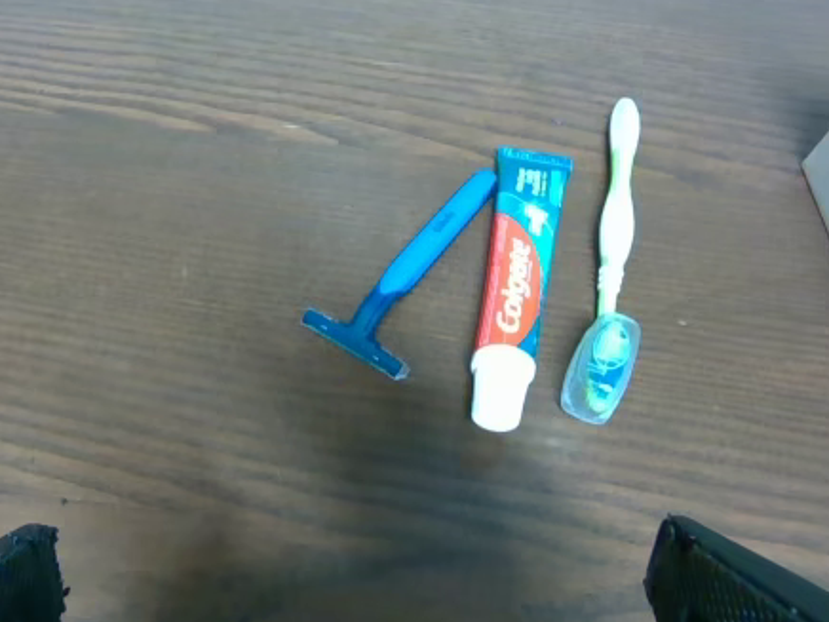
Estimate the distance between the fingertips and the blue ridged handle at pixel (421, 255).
6.3in
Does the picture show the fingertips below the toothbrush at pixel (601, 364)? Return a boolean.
true
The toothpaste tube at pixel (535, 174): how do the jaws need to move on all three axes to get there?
right: 3.3in; up: 0.7in; forward: 8.0in
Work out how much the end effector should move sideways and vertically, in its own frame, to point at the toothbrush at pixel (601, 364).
right: 3.5in; down: 1.1in
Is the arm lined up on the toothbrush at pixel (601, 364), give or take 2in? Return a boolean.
false
